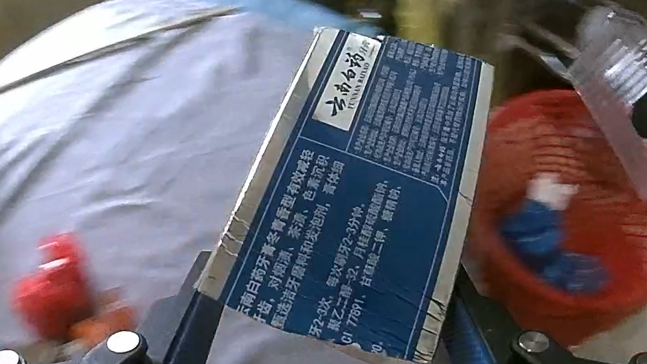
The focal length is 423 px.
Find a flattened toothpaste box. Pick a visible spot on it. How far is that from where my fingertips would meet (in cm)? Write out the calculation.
Where the fingertips would meet: at (322, 261), depth ≈ 13.1 cm
Flattened toothpaste box: at (359, 190), depth ≈ 9.9 cm
Forward = object depth - fingertip depth = 9.9 - 13.1 = -3.2 cm
Right of the fingertips ≈ 0.9 cm
Down from the fingertips ≈ -2.6 cm
Straight-line distance = √(forward² + right² + down²) = √((-3.2)² + 0.9² + (-2.6)²) = 4.2 cm
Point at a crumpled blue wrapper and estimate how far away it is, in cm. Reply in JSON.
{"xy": [551, 251], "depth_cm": 37.8}
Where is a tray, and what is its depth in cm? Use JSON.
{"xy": [627, 86], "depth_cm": 13.9}
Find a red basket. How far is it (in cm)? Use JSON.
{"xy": [599, 224], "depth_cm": 41.4}
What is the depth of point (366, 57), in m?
0.117
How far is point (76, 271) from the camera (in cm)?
27.0
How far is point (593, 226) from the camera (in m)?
0.417
